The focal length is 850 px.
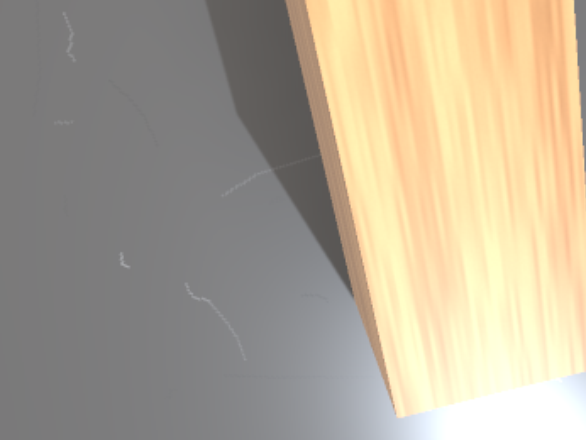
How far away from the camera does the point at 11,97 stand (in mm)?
231

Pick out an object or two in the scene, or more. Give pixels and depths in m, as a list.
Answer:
- block (446, 119): 0.186 m

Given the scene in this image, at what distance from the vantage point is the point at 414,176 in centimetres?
19.1

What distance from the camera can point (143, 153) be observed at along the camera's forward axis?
0.24 m

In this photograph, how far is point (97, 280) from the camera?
258 mm

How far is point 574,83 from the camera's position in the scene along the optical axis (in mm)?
186

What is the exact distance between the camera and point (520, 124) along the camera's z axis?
188 mm

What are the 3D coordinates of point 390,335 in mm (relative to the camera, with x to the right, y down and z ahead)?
(24, 28, 208)

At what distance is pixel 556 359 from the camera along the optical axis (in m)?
0.22

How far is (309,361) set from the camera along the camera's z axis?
281 mm
